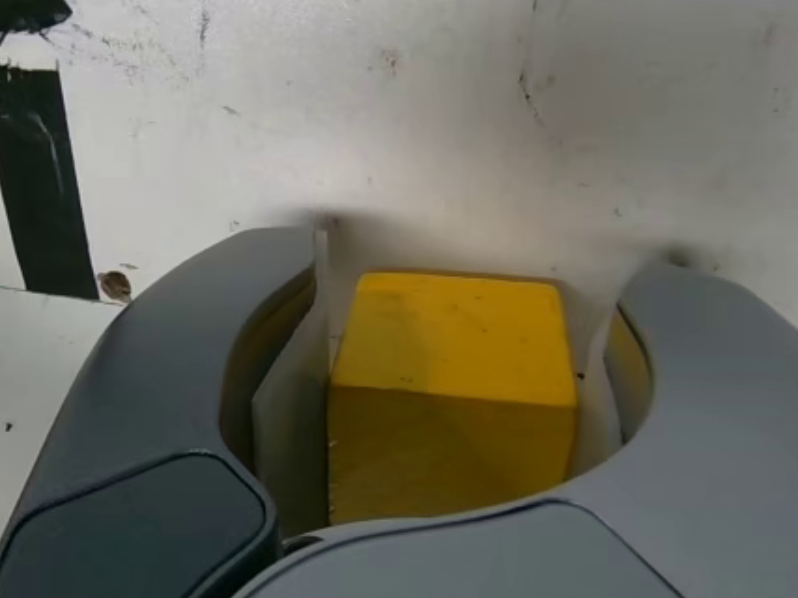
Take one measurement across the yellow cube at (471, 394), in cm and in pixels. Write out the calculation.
Physical size ≈ 3.8 cm
Opposite edges: (329, 398), (576, 392)
Size in the image = √((576 − 329)² + (398 − 392)²) = 247 px
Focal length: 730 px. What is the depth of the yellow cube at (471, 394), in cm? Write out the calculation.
Distance from the camera = focal length × physical size ÷ size in the image = 730 × 3.8 ÷ 247 = 11.2 cm
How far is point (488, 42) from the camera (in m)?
0.12
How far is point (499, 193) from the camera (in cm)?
13.9
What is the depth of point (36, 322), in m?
0.18
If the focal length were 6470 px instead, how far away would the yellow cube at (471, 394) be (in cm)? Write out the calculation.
Distance from the camera = focal length × physical size ÷ size in the image = 6470 × 3.8 ÷ 247 = 99.5 cm
